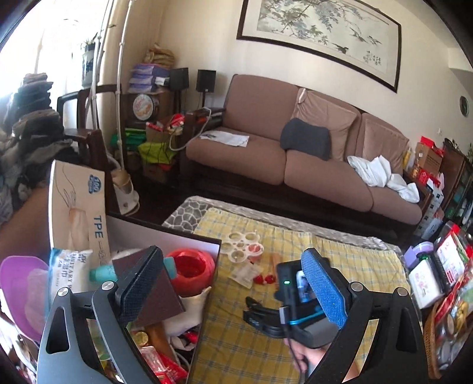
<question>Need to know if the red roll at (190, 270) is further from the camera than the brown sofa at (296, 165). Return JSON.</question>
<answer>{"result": false}</answer>
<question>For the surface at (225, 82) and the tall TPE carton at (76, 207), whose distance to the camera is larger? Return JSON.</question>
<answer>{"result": "surface at (225, 82)"}</answer>
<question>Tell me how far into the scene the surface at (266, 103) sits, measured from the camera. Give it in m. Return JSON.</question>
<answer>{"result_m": 1.344}</answer>
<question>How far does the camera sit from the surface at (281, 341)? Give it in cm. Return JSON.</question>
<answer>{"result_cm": 26.2}</answer>
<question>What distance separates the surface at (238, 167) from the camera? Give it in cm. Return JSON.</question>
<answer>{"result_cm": 105.4}</answer>
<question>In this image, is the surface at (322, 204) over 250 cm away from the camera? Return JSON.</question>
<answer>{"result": false}</answer>
